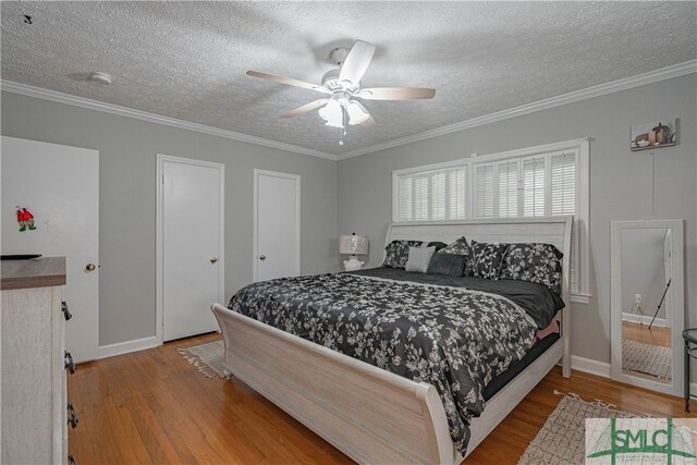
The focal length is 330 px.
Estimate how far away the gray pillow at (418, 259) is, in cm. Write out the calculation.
Edges: (408, 251), (434, 251)
Physical span ≈ 29.5 cm
Apparent span = 434 − 408 = 26 px
Distance = focal length × physical span ÷ apparent span = 330 × 29.5 ÷ 26 = 374.4 cm
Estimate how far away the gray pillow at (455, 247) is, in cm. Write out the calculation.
Edges: (437, 251), (468, 254)
Physical span ≈ 34.0 cm
Apparent span = √((468 − 437)² + (254 − 251)²) = 31 px
Distance = focal length × physical span ÷ apparent span = 330 × 34.0 ÷ 31 = 361.9 cm
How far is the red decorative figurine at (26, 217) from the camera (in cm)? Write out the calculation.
Edges: (24, 207), (24, 231)
Physical span ≈ 21.2 cm
Apparent span = 231 − 207 = 24 px
Distance = focal length × physical span ÷ apparent span = 330 × 21.2 ÷ 24 = 291.5 cm
